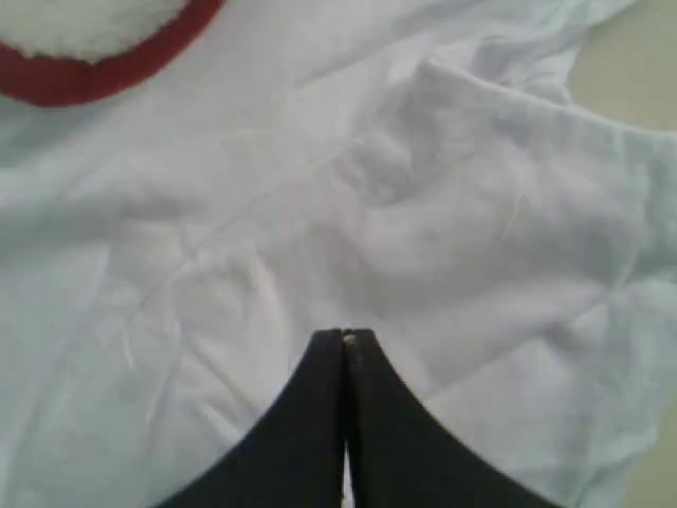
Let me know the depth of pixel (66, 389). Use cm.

15.4 cm

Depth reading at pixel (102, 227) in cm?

15.1 cm

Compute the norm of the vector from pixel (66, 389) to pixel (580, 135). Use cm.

17.7 cm

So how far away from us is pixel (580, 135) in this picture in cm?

17.0 cm

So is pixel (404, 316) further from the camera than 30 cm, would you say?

no

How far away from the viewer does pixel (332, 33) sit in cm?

15.5 cm

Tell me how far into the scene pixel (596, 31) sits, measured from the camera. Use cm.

16.7 cm

